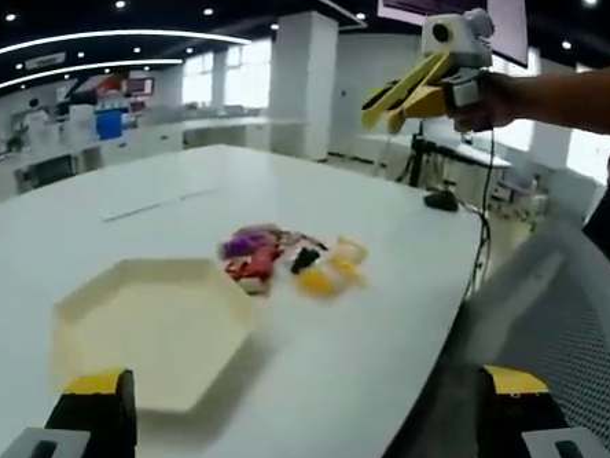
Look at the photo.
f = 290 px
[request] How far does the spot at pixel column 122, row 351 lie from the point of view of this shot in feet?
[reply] Estimated at 0.7 feet.
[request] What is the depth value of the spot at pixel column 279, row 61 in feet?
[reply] It's 14.0 feet away.
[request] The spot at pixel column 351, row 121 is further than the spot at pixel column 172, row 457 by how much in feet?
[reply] Close to 15.8 feet.
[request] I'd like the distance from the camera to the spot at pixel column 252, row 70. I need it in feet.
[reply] It's roughly 16.8 feet from the lens.
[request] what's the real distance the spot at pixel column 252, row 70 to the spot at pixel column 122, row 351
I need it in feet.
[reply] Approximately 19.5 feet.
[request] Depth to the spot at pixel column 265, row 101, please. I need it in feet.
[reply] 16.7 feet.
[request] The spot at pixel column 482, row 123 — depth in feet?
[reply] 1.0 feet.
